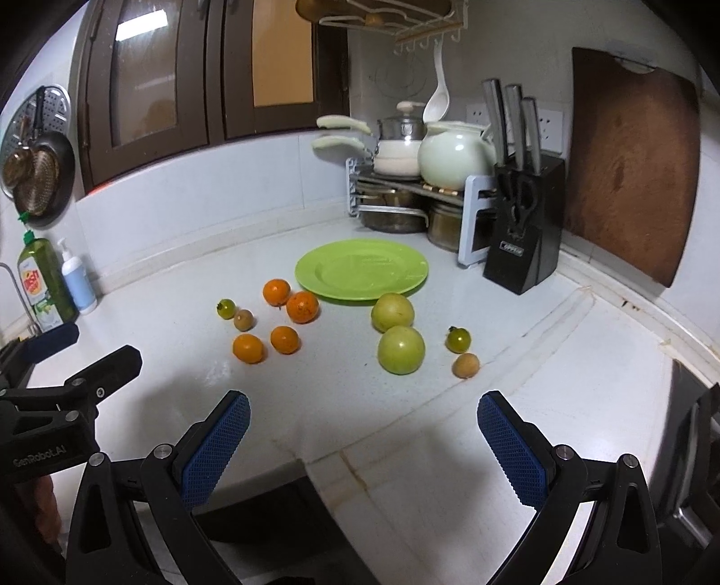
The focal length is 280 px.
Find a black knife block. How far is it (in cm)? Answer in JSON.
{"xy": [523, 252], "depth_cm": 37.4}
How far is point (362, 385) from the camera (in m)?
0.271
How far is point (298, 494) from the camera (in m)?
0.201
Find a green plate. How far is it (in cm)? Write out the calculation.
Pixel: (346, 269)
Opposite edges: (295, 269), (428, 269)
Apparent size = 428 - 295 = 133 px
Actual size ≈ 21.5 cm
Distance = focal length × actual size / apparent size = 280 × 21.5 / 133 = 45.3 cm
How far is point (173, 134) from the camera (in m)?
0.451
